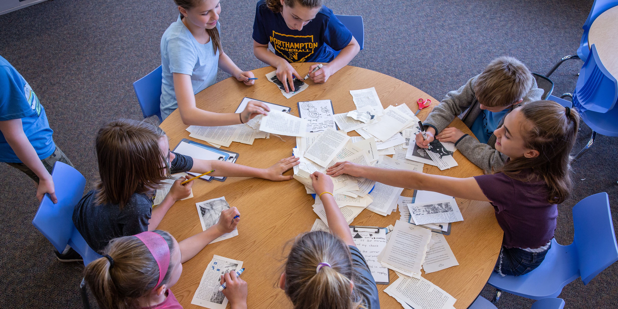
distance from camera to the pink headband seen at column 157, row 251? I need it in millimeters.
Approximately 1230 mm.
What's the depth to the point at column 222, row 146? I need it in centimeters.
Its depth is about 169.6 cm.
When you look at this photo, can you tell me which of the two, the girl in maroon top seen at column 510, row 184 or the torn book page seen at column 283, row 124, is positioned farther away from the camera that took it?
Looks like the torn book page.
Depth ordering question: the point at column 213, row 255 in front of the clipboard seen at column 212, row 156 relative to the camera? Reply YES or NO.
YES
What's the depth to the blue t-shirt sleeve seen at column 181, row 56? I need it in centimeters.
About 171.4 cm.
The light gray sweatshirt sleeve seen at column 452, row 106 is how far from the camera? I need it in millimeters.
The depth is 1777 mm.
